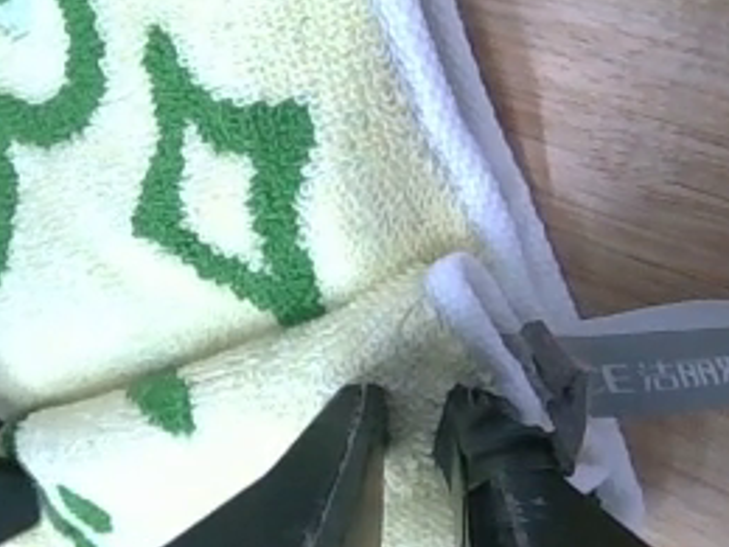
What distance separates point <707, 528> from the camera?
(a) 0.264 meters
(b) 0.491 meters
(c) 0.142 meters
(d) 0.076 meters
(c)
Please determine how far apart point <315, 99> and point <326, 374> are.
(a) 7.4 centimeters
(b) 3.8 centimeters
(b)
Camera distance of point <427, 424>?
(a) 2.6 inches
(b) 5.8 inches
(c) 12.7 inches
(b)
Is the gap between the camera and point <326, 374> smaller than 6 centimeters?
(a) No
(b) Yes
(a)
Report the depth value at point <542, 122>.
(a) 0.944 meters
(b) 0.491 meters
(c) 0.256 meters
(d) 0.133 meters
(d)
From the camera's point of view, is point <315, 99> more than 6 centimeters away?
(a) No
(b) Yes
(b)
